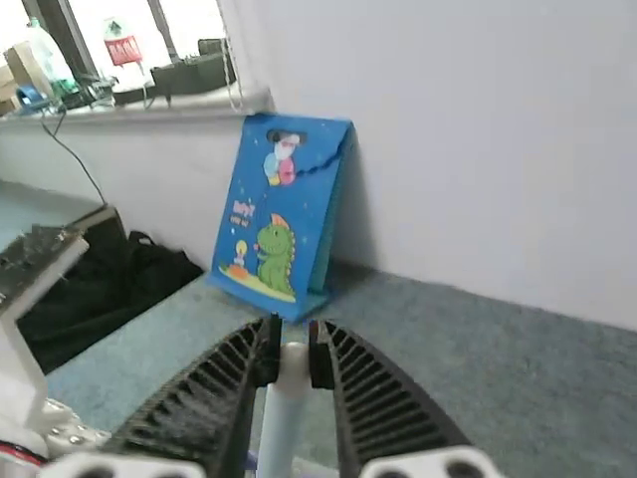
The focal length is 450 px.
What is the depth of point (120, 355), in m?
0.576
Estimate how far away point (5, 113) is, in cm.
135.0
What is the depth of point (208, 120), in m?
0.720
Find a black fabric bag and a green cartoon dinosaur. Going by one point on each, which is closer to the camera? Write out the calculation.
Black fabric bag: at (109, 288), depth ~ 92.8 cm
Green cartoon dinosaur: at (275, 259), depth ~ 57.9 cm
Compare the depths: 57.9 < 92.8
Answer: green cartoon dinosaur
